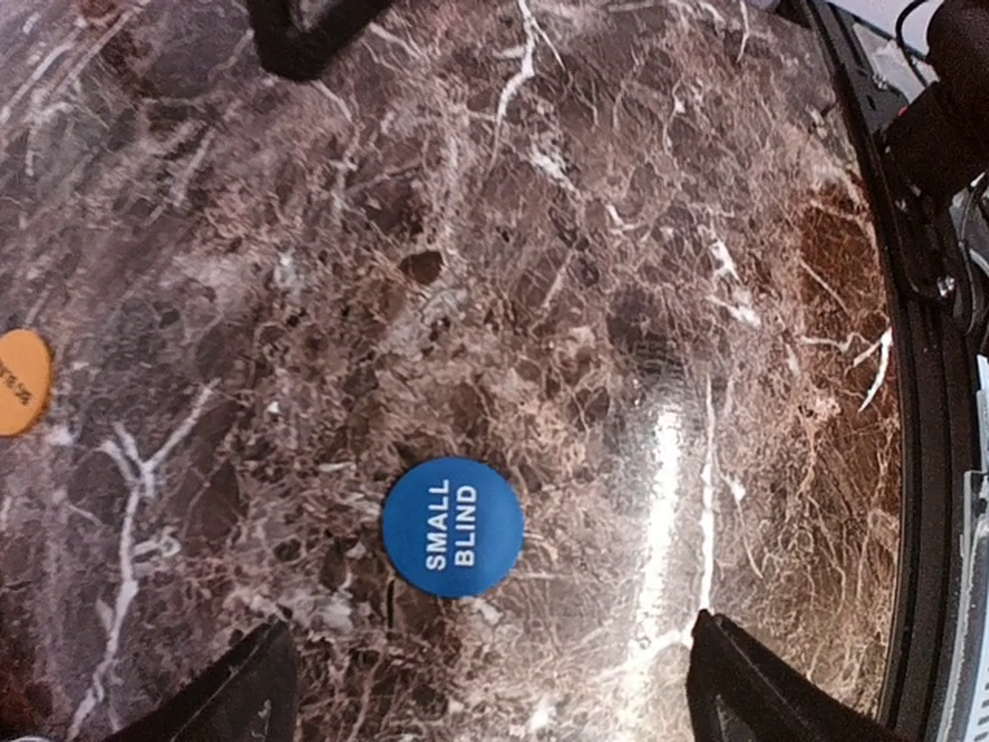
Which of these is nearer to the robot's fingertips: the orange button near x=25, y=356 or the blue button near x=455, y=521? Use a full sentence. Of the two candidates, the orange button near x=25, y=356 and the blue button near x=455, y=521, the one nearest the TCP is the blue button.
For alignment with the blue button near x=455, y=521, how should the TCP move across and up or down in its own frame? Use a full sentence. The sideways and vertical offset from the gripper's axis to the blue button near x=455, y=521 is 1.2 cm to the left and 3.1 cm down.
